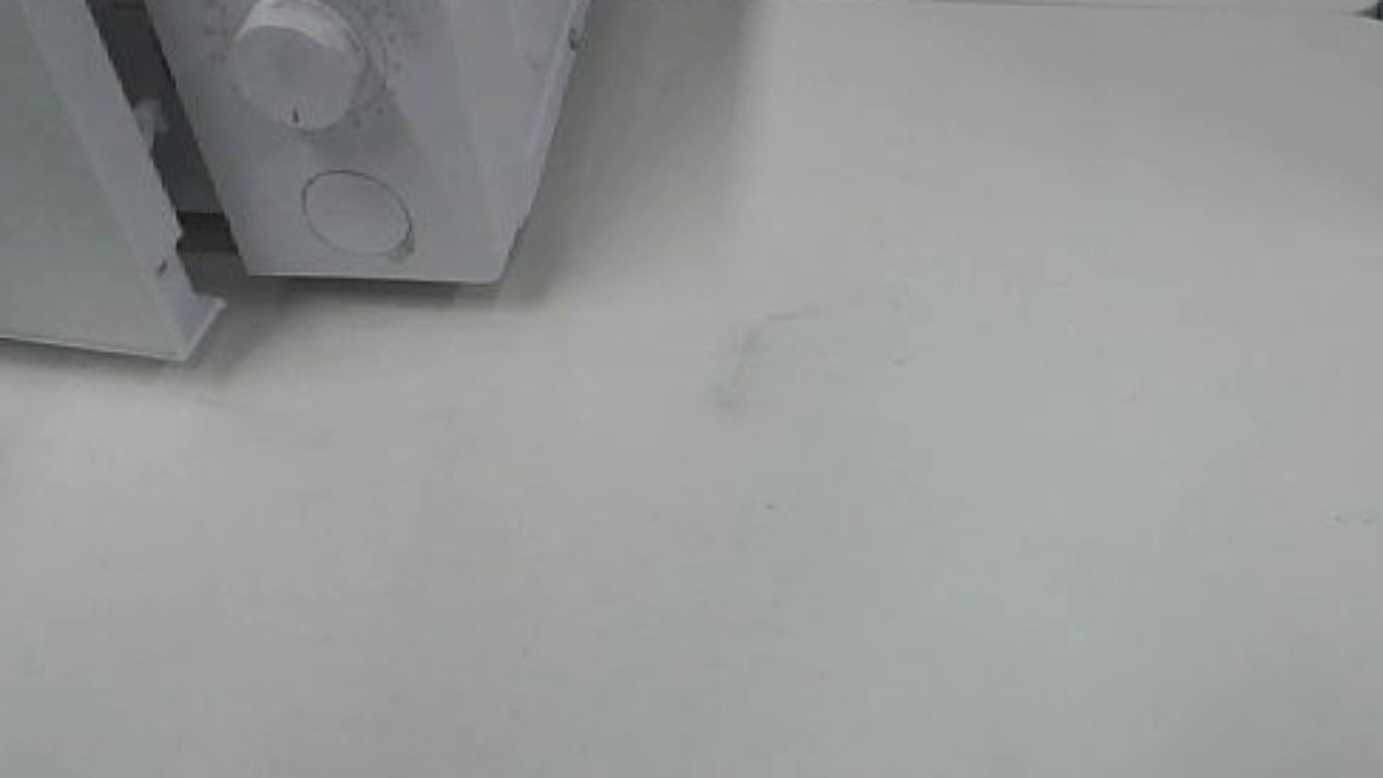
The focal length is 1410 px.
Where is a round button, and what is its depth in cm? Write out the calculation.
Pixel: (296, 55)
Edge pixels: (271, 117), (327, 6)
Size in pixels = √((327 − 271)² + (117 − 6)²) = 124 px
True size ≈ 4.0 cm
Depth = focal length × true size / size in pixels = 1410 × 4.0 / 124 = 45.5 cm
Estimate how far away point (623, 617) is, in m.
0.44
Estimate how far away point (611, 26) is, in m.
0.66
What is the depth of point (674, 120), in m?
0.61
